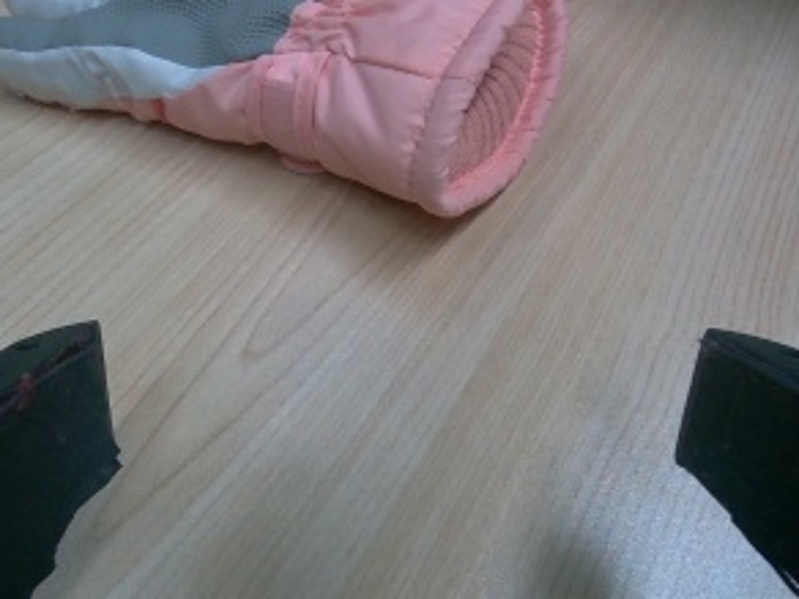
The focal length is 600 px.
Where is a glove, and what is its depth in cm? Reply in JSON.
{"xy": [392, 88], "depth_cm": 14.0}
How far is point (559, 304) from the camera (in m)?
0.14
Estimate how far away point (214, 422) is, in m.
0.13
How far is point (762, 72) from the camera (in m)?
0.20
